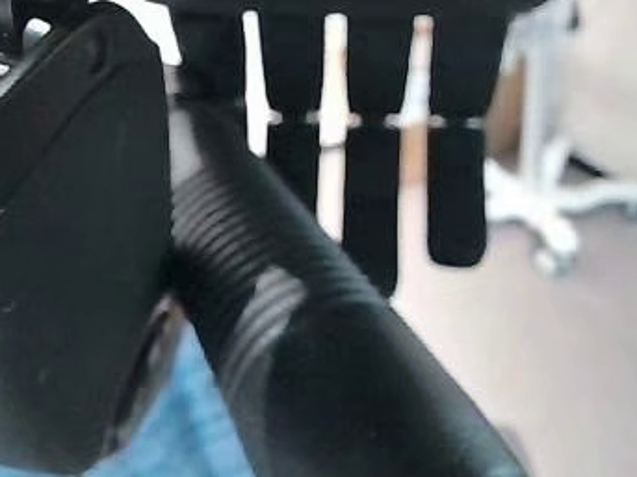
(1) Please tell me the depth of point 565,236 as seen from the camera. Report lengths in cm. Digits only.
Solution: 116.3
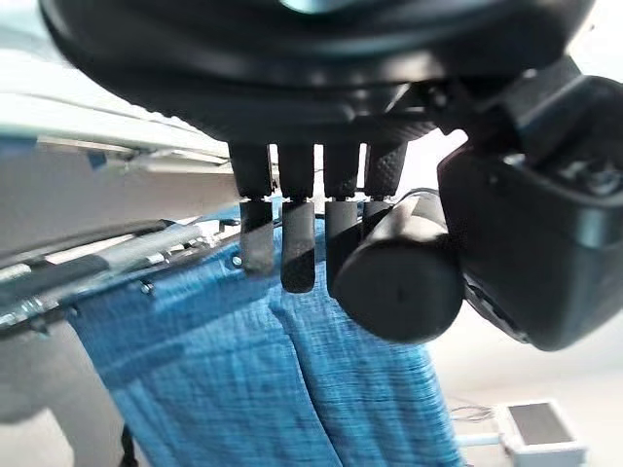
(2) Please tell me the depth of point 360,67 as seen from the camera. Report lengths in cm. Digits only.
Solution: 5.6
